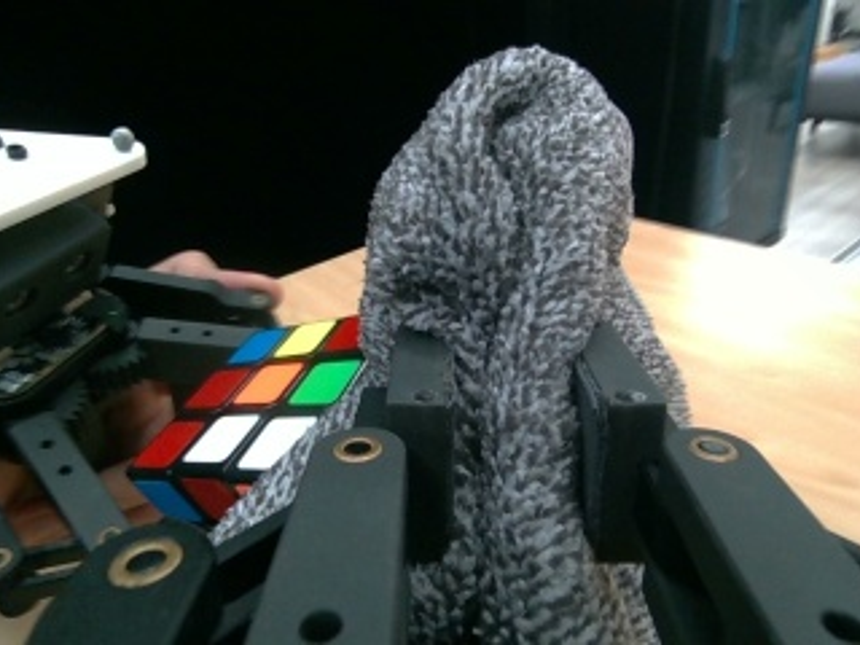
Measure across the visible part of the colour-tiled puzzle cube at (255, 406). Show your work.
True size ~ 6.3 cm
Opposite edges: (154, 504), (348, 318)
Size in pixels = sqrt((348 - 154)**2 + (504 - 318)**2) = 269 px
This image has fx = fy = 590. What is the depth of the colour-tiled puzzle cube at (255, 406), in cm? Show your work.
Depth = focal length * true size / size in pixels = 590 * 6.3 / 269 = 13.8 cm
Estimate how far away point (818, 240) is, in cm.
195.3
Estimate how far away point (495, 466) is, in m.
0.080
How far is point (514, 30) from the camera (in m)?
1.376
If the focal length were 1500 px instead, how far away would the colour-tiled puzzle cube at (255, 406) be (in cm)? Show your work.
Depth = focal length * true size / size in pixels = 1500 * 6.3 / 269 = 35.1 cm
